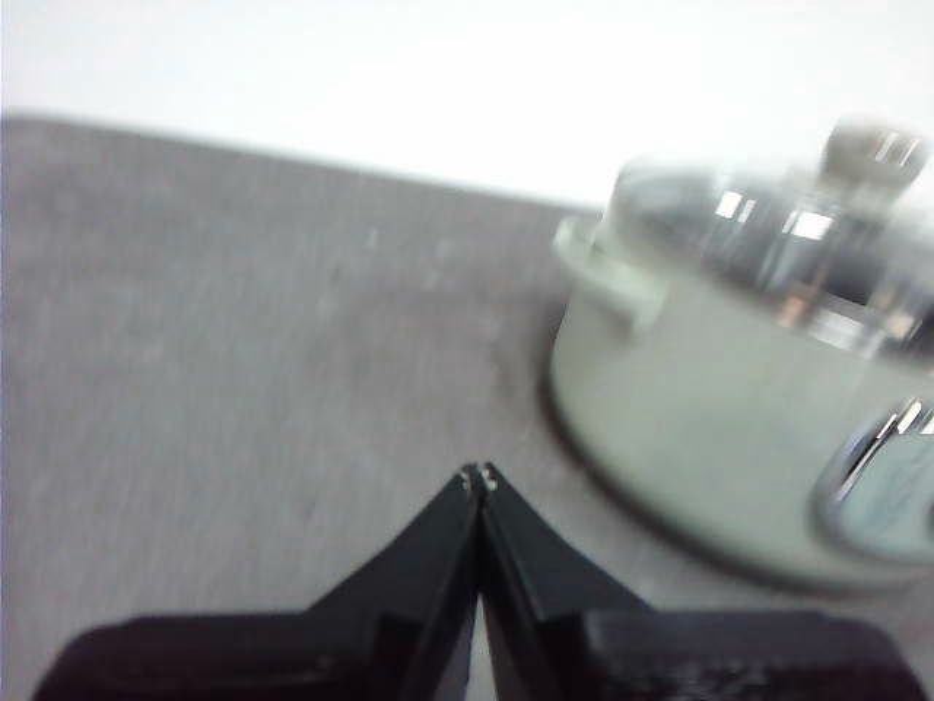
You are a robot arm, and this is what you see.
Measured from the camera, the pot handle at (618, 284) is 0.300 metres away.
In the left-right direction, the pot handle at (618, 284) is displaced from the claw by 0.064 metres to the right.
